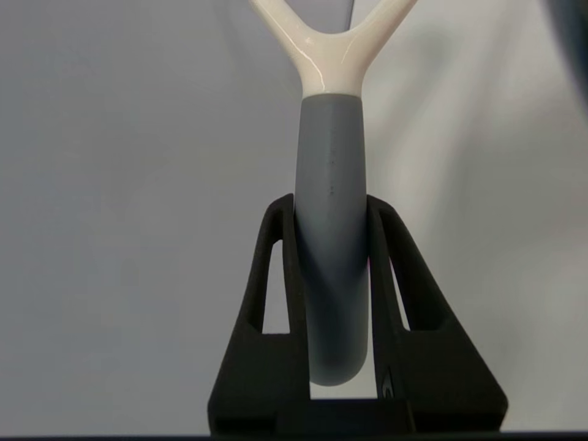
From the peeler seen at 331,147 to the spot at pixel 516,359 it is 5.7 in.
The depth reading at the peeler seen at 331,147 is 4.5 in.
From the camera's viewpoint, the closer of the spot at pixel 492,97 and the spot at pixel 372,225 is the spot at pixel 372,225.
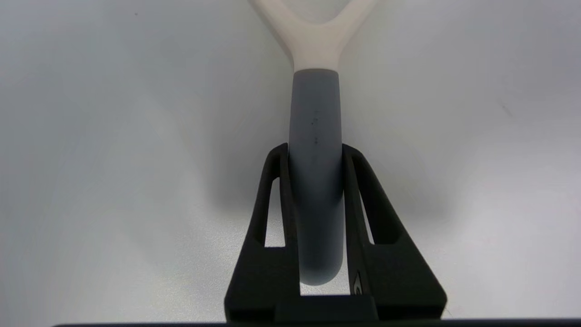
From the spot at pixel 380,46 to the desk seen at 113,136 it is 5.1 in.
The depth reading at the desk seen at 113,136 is 5.4 in.
